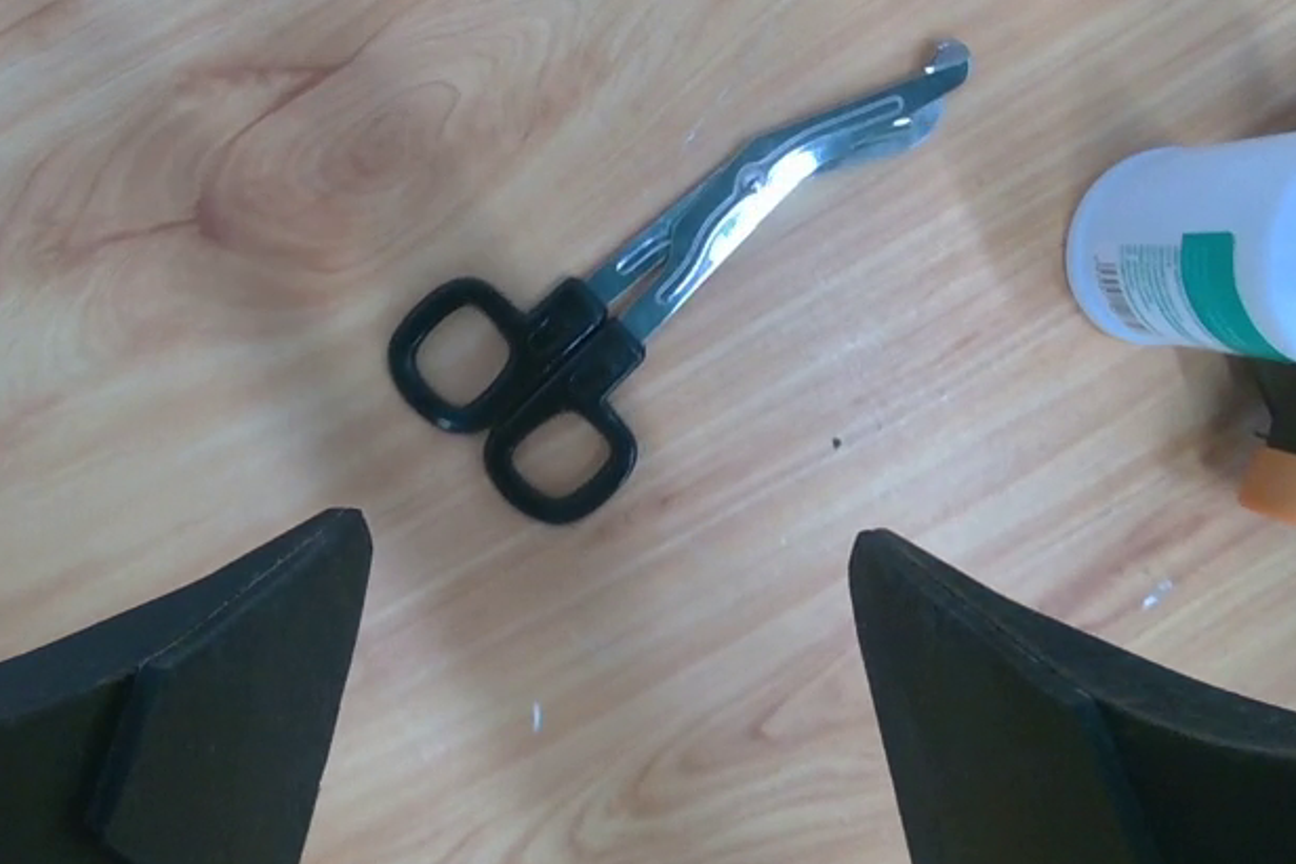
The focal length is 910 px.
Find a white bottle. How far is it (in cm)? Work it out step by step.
Pixel: (1278, 244)
Endpoints: (1276, 135), (1276, 356)
Span in the image = 356 - 135 = 221 px
True span: about 4.1 cm
Depth = focal length * true span / span in the image = 910 * 4.1 / 221 = 16.9 cm
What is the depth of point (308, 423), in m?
0.208
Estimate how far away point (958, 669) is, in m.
0.102
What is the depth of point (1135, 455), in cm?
22.9
